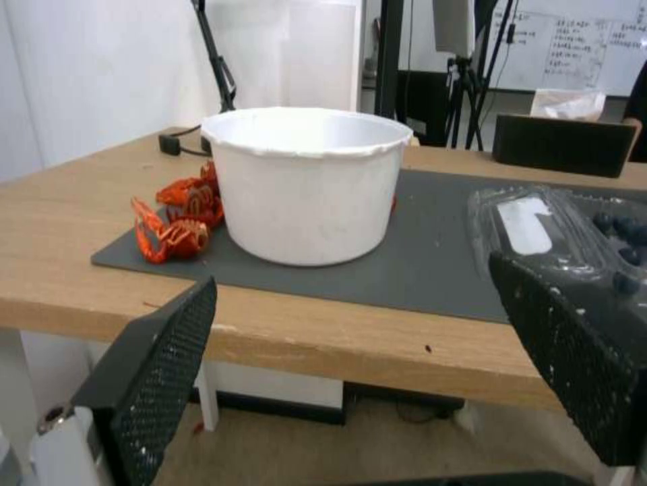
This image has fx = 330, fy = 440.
Which has the lower depth value, the point at (x=309, y=319) or the point at (x=554, y=169)?
The point at (x=309, y=319)

Give me the range from the camera to the point at (x=543, y=175).
0.652 m

Let me know the depth of the point at (x=560, y=31).
2.263 m

Given the point at (x=144, y=277) and the point at (x=441, y=352), return the one closer to the camera.
The point at (x=441, y=352)

does the point at (x=353, y=364) sit further than 0.4 m away from the lens
True or false?
False

what's the real distance the point at (x=144, y=277) to the point at (x=543, y=175)
0.714 m

